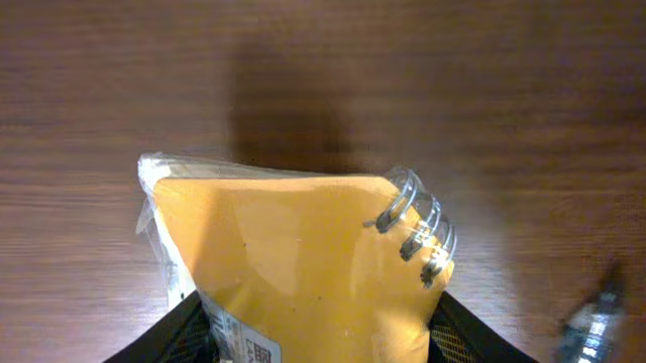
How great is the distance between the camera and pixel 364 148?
0.113 m

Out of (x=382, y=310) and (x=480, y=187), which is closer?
(x=382, y=310)

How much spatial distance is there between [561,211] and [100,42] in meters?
0.169

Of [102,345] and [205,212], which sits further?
[102,345]

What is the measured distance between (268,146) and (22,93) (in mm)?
89

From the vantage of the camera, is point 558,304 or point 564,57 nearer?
point 564,57

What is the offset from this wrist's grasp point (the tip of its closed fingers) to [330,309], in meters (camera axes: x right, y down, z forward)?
(0.002, -0.006, -0.024)

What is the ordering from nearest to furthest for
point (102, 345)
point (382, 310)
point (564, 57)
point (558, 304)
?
point (382, 310), point (564, 57), point (558, 304), point (102, 345)

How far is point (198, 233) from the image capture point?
0.078 m

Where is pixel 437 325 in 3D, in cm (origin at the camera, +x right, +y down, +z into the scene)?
(2.7, 3.4, 7.7)

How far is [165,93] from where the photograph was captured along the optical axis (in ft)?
0.366

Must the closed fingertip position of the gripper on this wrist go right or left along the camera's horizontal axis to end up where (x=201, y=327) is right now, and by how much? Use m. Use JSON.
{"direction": "left", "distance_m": 0.028}

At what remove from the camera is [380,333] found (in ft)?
0.230

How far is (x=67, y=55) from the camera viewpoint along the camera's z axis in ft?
0.360

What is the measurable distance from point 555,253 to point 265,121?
0.384 feet

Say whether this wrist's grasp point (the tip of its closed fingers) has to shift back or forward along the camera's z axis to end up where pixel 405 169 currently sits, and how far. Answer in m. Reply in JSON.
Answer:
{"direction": "forward", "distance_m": 0.020}

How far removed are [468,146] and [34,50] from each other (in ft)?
0.493

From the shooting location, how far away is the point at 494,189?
11.5 centimetres

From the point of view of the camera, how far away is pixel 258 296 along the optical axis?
0.238 ft

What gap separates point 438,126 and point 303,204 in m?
0.059

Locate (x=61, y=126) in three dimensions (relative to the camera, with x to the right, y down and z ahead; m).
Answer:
(-0.096, -0.020, 0.118)

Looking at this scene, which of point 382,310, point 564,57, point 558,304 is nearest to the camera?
point 382,310

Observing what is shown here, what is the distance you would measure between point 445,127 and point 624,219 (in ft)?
0.241

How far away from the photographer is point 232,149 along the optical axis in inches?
4.57

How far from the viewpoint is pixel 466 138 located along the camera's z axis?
0.360ft

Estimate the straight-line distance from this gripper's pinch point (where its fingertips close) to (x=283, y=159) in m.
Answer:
0.049

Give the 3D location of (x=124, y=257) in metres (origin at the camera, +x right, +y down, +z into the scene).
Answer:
(-0.083, 0.031, 0.135)
